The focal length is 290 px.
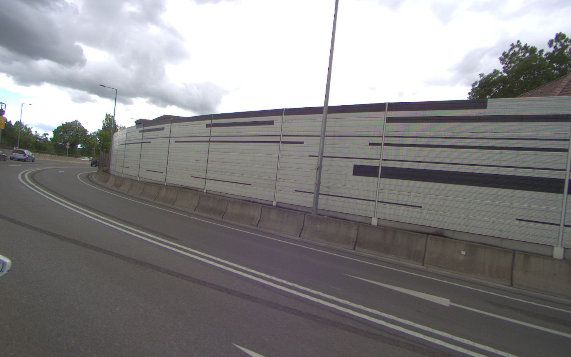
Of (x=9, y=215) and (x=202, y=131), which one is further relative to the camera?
(x=202, y=131)

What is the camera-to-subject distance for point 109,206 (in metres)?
11.8

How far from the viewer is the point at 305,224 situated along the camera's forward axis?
34.5ft

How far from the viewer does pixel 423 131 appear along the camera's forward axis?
388 inches

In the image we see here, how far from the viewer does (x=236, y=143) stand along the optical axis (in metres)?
14.7

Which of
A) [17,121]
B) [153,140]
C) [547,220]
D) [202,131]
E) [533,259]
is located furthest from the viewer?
[17,121]

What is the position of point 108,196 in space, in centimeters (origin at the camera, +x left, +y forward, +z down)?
(944, 1557, 50)

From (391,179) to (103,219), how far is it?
9313mm

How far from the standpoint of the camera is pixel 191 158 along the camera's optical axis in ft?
56.3

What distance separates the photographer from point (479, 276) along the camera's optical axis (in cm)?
762

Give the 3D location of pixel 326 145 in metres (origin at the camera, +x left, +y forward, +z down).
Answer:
(-1.60, 11.74, -1.57)

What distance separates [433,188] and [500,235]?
222 centimetres

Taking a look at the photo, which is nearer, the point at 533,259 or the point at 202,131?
the point at 533,259

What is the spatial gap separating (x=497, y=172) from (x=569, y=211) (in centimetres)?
190

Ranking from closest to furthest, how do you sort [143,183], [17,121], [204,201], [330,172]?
[330,172]
[204,201]
[143,183]
[17,121]

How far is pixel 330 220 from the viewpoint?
1002 centimetres

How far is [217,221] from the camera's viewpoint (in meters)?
11.9

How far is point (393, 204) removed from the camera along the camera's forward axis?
1024cm

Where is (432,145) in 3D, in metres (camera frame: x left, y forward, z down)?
(-4.82, 9.71, -1.31)

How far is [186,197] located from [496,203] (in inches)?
505

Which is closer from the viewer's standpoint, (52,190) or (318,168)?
(318,168)

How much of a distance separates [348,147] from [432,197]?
3.41m

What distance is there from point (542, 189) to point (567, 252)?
1732mm
